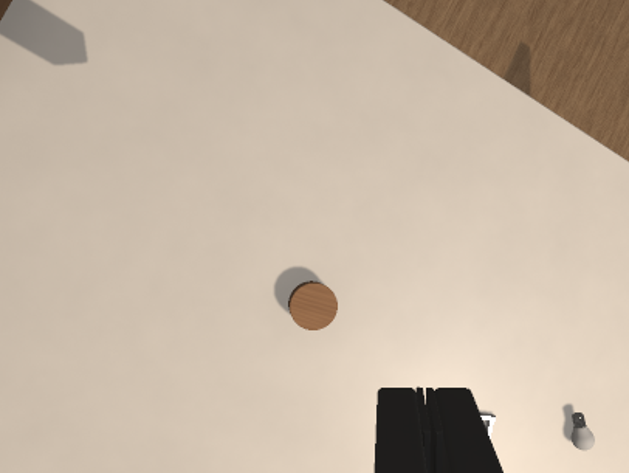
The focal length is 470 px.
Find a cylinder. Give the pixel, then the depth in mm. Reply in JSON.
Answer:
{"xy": [312, 306], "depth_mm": 394}

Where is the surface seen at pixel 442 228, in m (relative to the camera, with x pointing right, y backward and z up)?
(0.122, -0.432, 0.007)

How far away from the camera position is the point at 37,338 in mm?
398

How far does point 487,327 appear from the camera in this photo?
433 mm

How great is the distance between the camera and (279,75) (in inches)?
16.60

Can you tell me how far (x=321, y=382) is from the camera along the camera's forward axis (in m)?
0.417

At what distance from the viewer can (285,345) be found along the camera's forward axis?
415 millimetres

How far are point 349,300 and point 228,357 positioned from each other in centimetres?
11.4

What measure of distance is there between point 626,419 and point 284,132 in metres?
0.455

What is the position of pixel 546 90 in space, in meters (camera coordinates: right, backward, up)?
(0.748, -1.447, 0.470)

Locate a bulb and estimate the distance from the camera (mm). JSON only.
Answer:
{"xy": [581, 433], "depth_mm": 421}

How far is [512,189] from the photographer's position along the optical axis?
0.440 m

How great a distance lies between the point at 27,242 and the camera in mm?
399

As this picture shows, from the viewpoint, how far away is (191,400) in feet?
1.333
